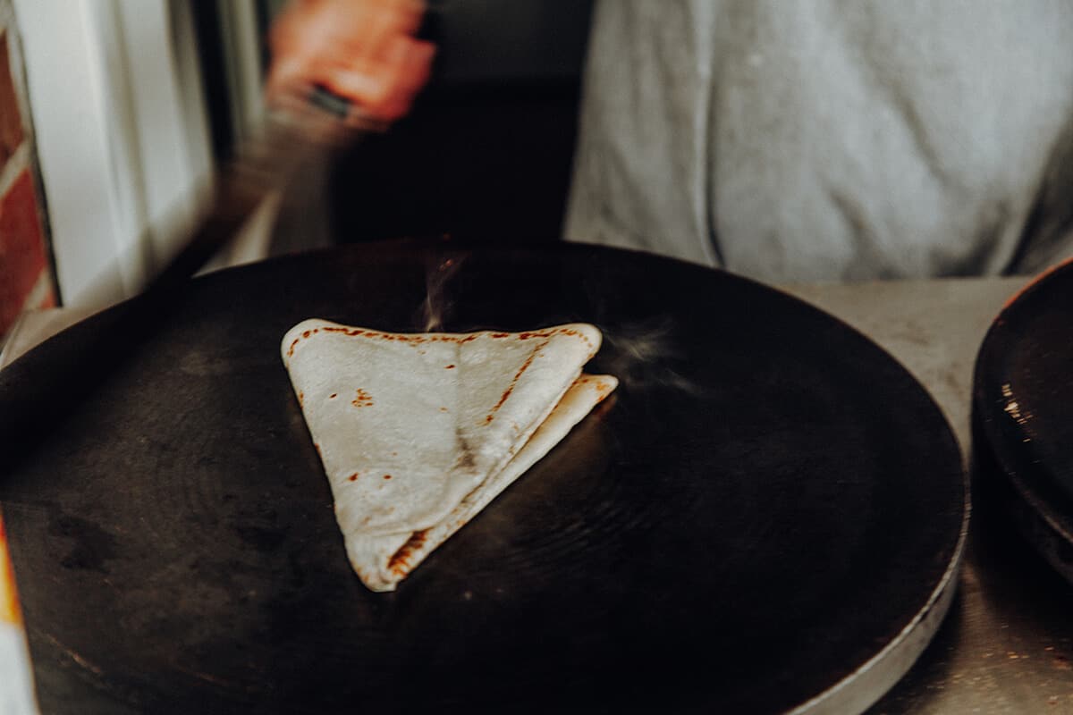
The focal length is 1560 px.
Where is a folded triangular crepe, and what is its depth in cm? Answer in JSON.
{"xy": [430, 425], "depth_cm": 73.8}
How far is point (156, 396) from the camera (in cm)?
73.6
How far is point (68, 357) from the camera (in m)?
0.759
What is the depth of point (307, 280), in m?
0.852
